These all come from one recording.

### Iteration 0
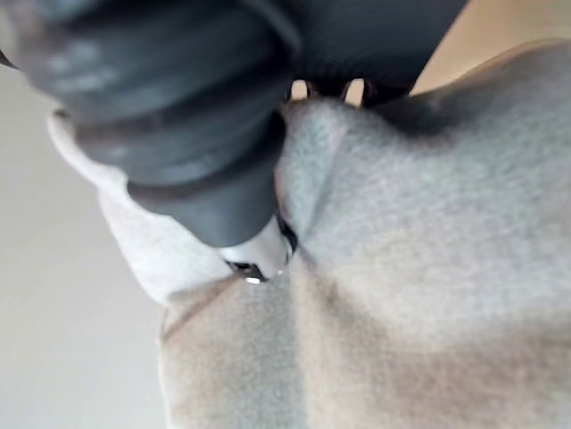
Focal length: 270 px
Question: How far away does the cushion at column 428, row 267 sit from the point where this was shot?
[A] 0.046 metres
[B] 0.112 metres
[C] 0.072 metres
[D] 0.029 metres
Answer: [C] 0.072 metres

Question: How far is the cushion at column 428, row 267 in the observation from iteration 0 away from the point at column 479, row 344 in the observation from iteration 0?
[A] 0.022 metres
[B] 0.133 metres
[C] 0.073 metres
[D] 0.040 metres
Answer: [A] 0.022 metres


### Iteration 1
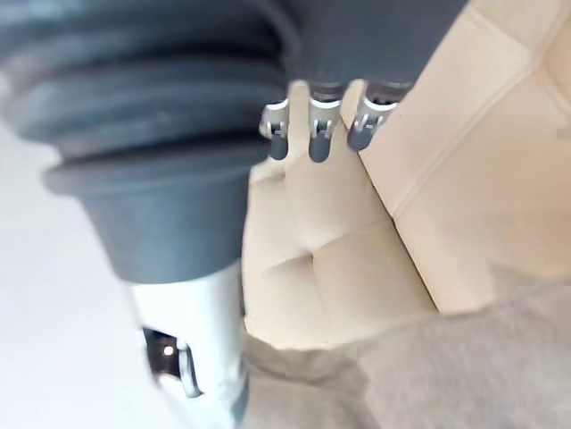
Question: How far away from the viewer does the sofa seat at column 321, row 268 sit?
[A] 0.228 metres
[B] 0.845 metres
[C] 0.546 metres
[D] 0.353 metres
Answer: [C] 0.546 metres

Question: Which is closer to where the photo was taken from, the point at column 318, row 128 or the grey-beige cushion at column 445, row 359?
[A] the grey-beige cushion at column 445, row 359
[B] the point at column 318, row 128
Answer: [A] the grey-beige cushion at column 445, row 359

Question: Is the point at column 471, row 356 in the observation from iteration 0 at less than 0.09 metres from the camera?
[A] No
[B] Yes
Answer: [B] Yes

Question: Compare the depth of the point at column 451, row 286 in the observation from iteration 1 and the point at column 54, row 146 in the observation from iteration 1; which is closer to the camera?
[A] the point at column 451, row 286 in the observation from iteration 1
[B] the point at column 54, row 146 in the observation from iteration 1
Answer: [B] the point at column 54, row 146 in the observation from iteration 1

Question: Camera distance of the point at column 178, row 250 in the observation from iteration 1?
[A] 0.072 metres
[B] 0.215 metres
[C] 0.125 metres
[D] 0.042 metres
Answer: [A] 0.072 metres

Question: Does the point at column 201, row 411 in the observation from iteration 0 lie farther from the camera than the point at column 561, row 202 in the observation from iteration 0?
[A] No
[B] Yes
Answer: [B] Yes

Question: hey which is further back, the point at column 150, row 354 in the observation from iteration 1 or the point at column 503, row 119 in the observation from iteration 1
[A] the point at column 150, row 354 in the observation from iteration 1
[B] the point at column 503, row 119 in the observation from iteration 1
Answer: [B] the point at column 503, row 119 in the observation from iteration 1

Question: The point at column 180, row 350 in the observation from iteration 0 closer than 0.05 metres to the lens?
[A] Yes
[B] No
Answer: [B] No

